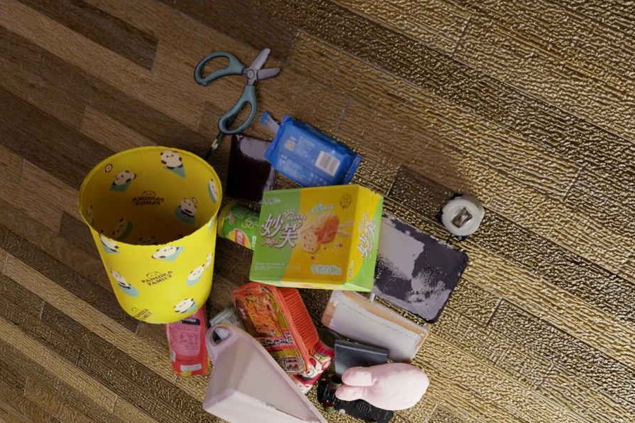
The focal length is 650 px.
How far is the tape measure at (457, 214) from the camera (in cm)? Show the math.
Endpoints: (476, 199), (448, 231)
True span ≈ 7.0 cm
Span in the image = √((476 - 448)² + (231 - 199)²) = 43 px
Distance from the camera = focal length × true span / span in the image = 650 × 7.0 / 43 = 105.8 cm
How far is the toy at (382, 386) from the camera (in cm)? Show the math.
Endpoints: (336, 389), (427, 388)
True span ≈ 16.1 cm
Span in the image = √((427 - 336)² + (389 - 388)²) = 91 px
Distance from the camera = focal length × true span / span in the image = 650 × 16.1 / 91 = 115.0 cm
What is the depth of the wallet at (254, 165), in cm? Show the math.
Endpoints: (251, 136), (251, 204)
True span ≈ 12.3 cm
Span in the image = 204 - 136 = 68 px
Distance from the camera = focal length × true span / span in the image = 650 × 12.3 / 68 = 117.6 cm
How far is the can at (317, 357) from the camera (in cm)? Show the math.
Endpoints: (333, 332), (300, 390)
True span ≈ 12.7 cm
Span in the image = √((333 - 300)² + (390 - 332)²) = 67 px
Distance from the camera = focal length × true span / span in the image = 650 × 12.7 / 67 = 123.2 cm
